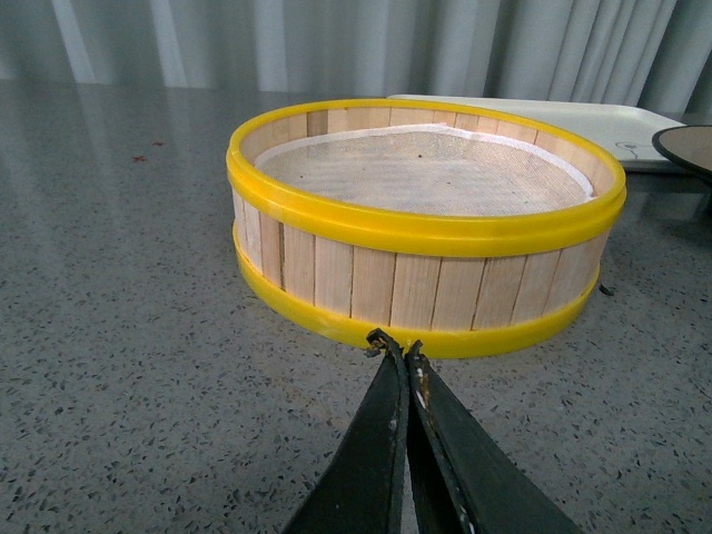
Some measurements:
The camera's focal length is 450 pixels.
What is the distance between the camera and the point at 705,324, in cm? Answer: 22.6
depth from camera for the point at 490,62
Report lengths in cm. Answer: 69.9
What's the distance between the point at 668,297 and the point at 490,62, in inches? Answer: 22.6
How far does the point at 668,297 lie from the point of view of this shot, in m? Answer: 0.245
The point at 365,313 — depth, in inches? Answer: 7.4
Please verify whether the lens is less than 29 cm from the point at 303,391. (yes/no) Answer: yes
